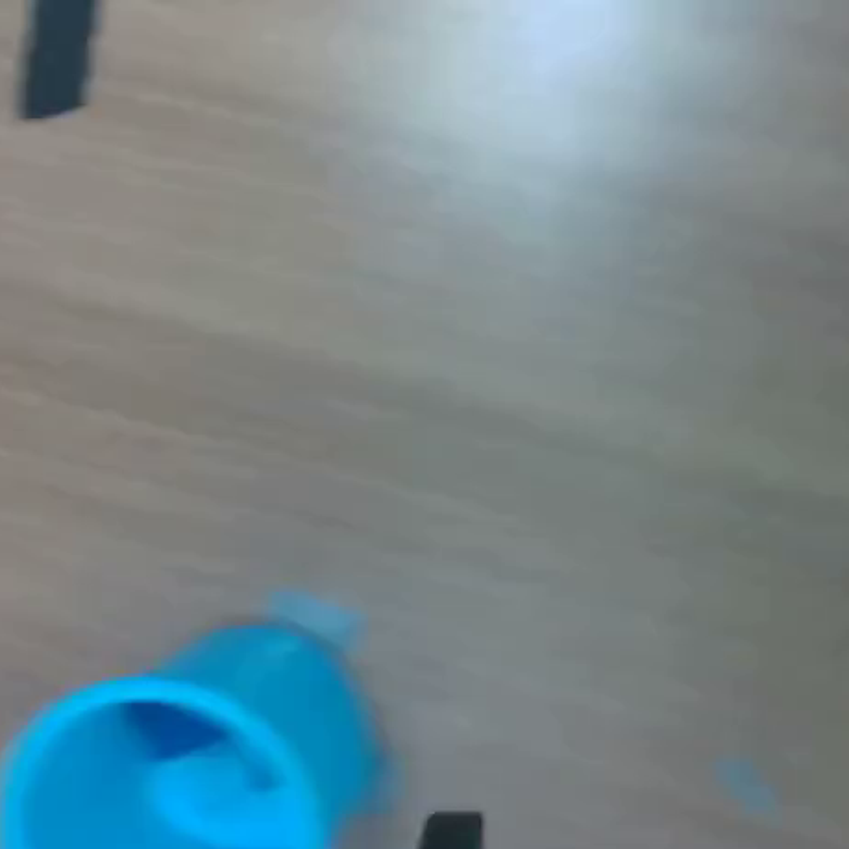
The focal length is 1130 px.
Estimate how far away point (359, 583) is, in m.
0.387
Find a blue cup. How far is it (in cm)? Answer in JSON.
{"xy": [215, 768], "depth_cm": 40.2}
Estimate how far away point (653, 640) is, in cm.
37.8
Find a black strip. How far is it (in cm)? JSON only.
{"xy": [60, 47], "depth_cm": 36.6}
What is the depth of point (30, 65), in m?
0.369
